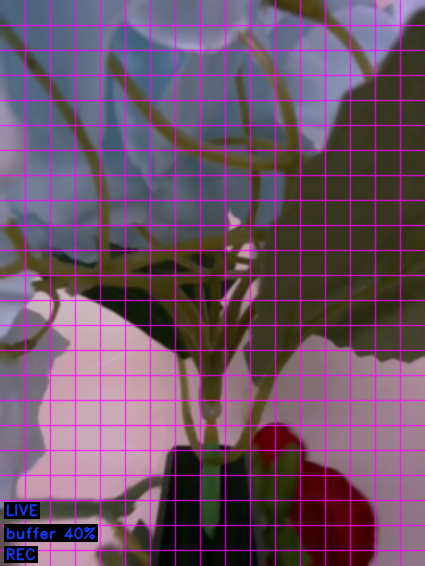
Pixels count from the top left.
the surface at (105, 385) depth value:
0.281 m
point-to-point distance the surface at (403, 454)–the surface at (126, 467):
0.224 m
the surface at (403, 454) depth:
0.277 m
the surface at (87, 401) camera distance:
0.280 m
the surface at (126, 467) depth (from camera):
0.276 m
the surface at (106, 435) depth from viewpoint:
0.278 m
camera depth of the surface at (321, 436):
0.278 m
